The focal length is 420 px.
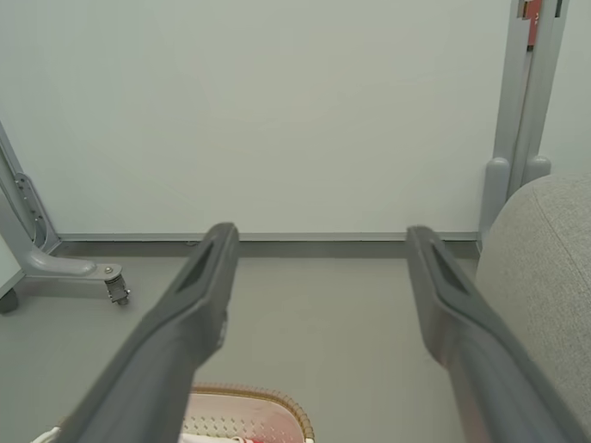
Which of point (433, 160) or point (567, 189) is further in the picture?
point (433, 160)

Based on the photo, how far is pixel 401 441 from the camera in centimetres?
56.7

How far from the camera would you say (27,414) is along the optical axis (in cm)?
68.6

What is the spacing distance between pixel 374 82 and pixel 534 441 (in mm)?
689

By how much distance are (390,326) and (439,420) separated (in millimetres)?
179

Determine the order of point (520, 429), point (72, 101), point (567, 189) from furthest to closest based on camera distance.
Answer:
point (72, 101) → point (567, 189) → point (520, 429)

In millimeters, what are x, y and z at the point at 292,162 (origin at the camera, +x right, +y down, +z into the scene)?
(-5, -111, 793)

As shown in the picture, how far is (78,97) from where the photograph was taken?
2.582ft

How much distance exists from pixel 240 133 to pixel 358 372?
45.8 cm

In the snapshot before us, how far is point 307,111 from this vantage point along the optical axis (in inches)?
28.93

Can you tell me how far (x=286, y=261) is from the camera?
3.012 feet

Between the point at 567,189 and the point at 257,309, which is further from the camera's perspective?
the point at 257,309

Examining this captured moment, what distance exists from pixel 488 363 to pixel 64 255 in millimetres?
1104

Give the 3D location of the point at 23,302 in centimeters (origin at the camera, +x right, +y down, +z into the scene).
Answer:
(-58.3, 17.4, 91.8)

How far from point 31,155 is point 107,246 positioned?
25.6 cm

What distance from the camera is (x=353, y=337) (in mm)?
724

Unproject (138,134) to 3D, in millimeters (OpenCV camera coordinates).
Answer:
(-302, -167, 812)

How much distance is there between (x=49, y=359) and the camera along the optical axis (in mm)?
776

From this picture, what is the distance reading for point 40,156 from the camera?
2.871 ft

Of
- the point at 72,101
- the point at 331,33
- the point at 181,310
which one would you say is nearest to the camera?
the point at 181,310

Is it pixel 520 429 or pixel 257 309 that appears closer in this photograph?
pixel 520 429

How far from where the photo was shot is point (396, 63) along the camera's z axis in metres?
0.668
